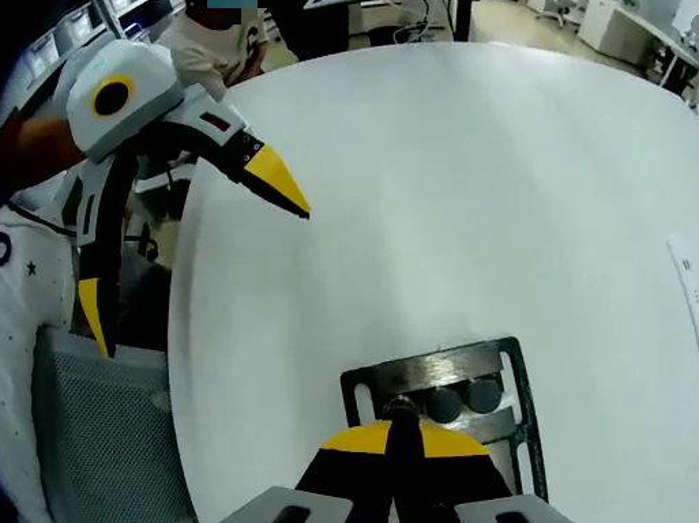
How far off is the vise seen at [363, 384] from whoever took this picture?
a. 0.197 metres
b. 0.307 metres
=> a
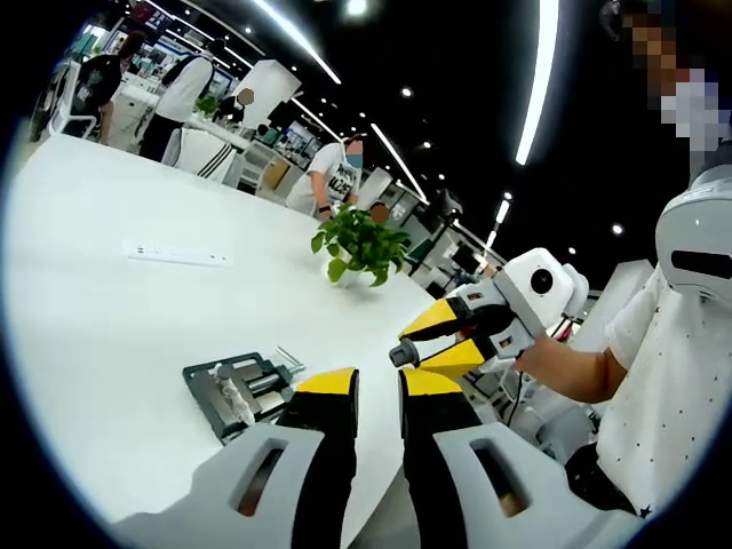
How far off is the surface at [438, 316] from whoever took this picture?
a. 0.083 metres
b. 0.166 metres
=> b
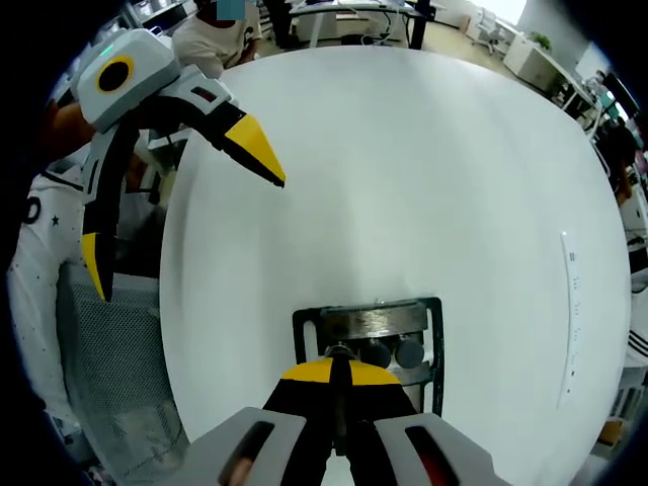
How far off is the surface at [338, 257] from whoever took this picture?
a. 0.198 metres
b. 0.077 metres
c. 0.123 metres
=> a
